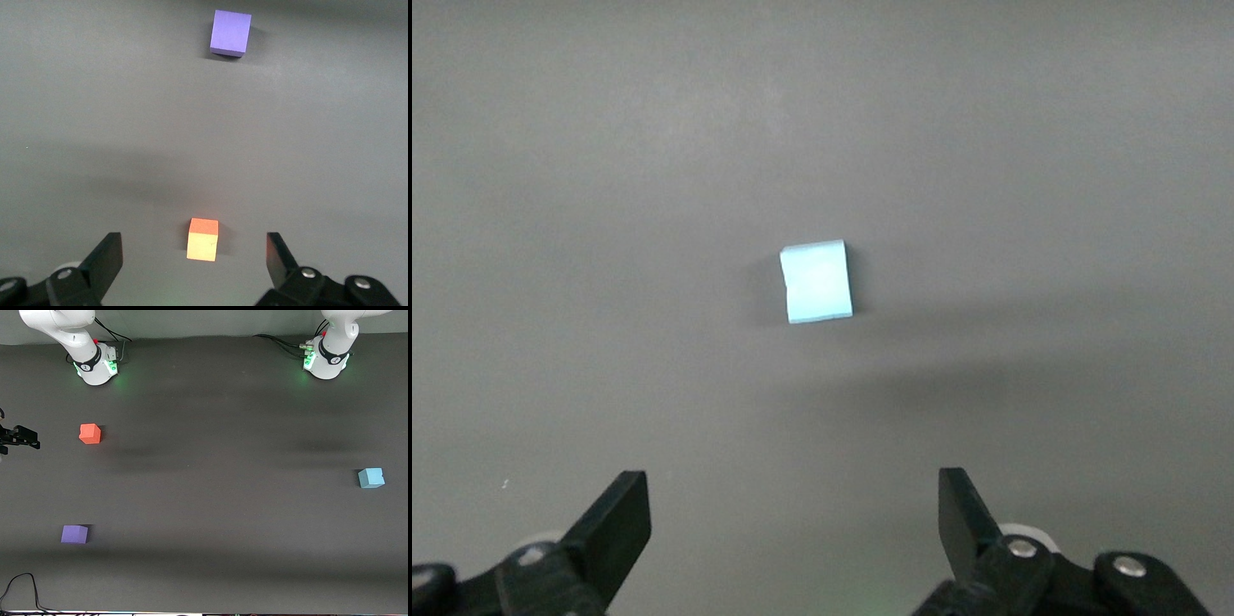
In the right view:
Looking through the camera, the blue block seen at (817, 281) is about 18 inches away.
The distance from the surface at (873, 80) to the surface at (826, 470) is 16 inches.
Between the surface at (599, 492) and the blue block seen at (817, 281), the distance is 14 inches.
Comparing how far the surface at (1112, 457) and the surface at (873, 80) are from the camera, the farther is the surface at (1112, 457).
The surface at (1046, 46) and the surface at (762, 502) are 21 inches apart.
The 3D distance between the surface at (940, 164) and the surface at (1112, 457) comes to 15 inches.
